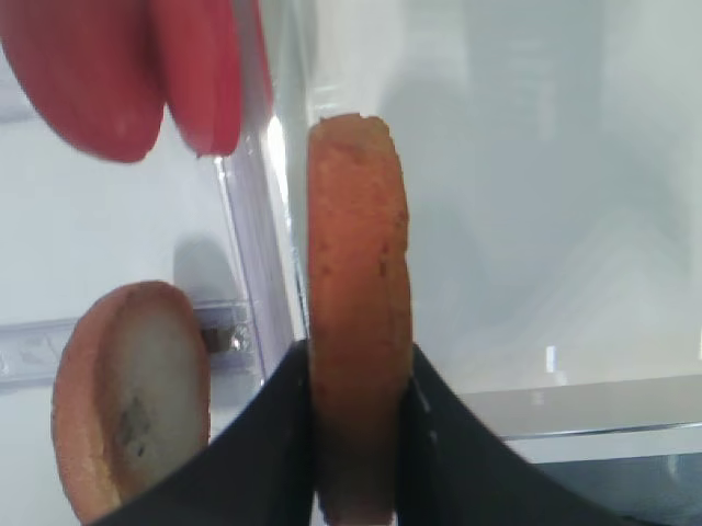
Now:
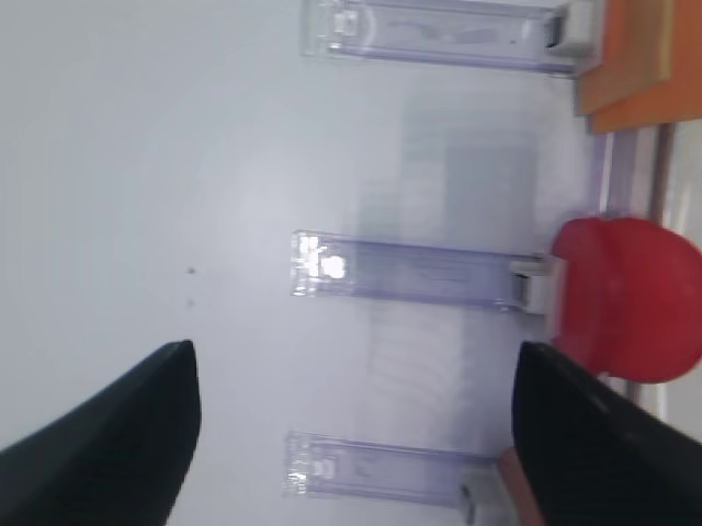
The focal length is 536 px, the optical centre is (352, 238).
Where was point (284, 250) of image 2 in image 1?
out of view
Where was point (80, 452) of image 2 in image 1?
on the gripper
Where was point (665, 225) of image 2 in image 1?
out of view
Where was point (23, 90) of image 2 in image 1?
out of view
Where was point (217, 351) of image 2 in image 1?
out of view
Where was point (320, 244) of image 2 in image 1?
out of view
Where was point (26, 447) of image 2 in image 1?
on the gripper
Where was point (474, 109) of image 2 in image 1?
out of view
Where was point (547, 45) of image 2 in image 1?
out of view
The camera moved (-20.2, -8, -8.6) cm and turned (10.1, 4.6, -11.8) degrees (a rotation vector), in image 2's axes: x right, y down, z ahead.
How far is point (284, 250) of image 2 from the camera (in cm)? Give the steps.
Same point in image 1: out of view, so can't triangulate
Estimated depth ≈ 32.6 cm
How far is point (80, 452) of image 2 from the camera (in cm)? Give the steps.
Same point in image 1: it moves with the camera, so can't triangulate
Estimated depth ≈ 7.4 cm
